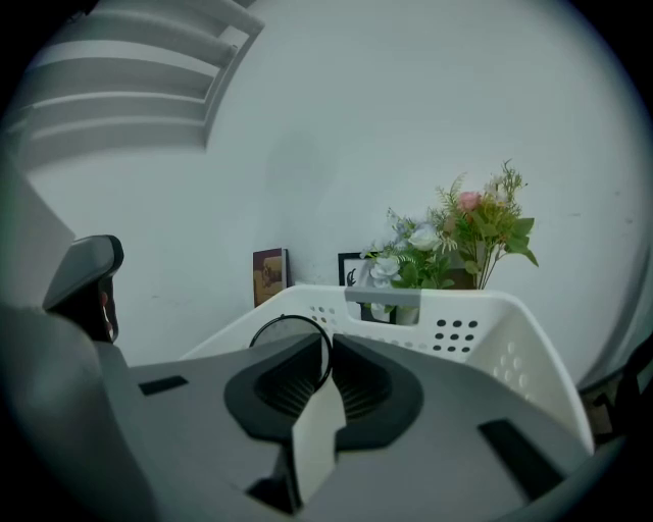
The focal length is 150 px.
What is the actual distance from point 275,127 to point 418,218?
0.494m

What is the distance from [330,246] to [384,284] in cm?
22.8

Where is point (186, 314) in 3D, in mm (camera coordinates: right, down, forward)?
(-655, 267, 552)

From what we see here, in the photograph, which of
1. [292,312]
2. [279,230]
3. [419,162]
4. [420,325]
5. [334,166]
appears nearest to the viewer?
[420,325]

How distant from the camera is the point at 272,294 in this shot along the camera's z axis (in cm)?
49.5

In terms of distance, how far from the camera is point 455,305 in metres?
0.107

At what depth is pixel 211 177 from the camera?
63.4cm

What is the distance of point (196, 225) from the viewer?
0.619 m

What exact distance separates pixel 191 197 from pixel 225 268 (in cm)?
40.6

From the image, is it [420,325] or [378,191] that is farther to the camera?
[378,191]

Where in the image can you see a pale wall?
[407,101]

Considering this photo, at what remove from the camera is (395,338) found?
0.149 meters

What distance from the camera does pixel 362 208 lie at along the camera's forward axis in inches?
13.93

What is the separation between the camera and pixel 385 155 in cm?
29.3

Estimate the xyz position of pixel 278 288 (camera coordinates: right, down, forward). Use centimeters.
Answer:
(-15.5, 9.8, 48.5)

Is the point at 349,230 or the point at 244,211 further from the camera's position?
the point at 244,211

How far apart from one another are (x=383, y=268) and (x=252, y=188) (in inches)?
20.80

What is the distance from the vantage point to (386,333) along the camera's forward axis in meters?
0.154
